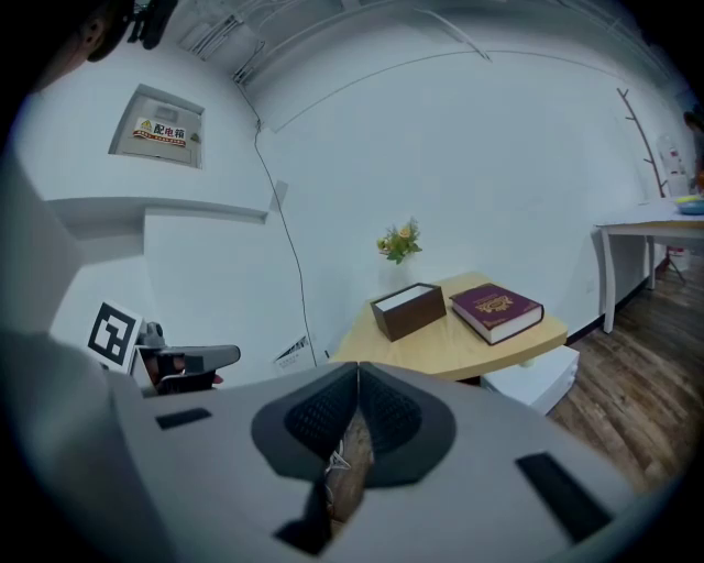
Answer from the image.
* **can see the box:** yes
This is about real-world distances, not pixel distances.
* **the point at (371, 341) distance from the point at (409, 315):** 0.149 metres
